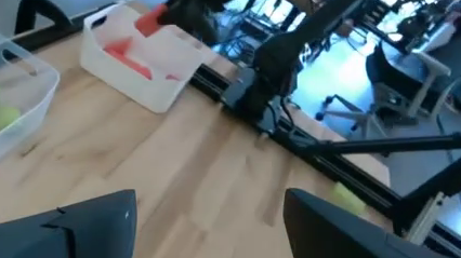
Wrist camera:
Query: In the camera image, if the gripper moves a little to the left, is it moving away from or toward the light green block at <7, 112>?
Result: toward
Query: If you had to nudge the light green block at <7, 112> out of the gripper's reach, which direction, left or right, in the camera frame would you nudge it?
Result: left
